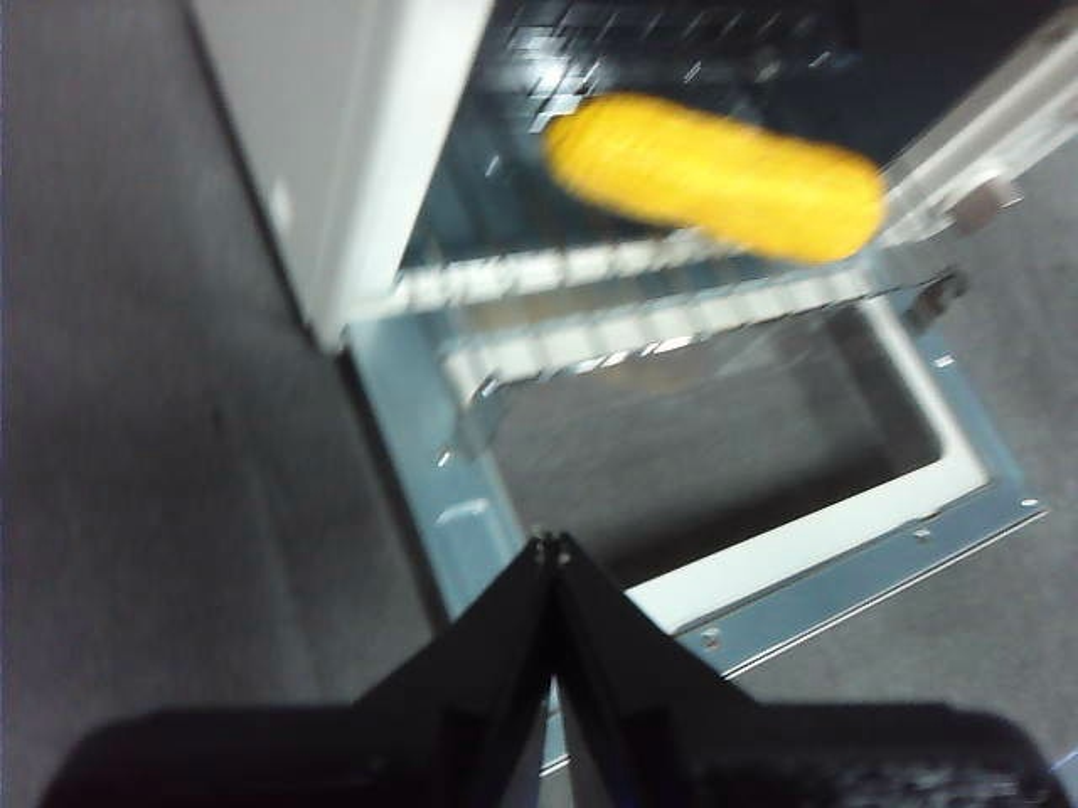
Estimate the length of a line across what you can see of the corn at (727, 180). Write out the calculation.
Actual size ≈ 13.5 cm
Edge pixels: (546, 132), (880, 222)
Apparent size = √((880 - 546)² + (222 - 132)²) = 346 px
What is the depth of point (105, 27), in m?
0.332
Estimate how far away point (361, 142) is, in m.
0.196
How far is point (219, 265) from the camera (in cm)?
30.7
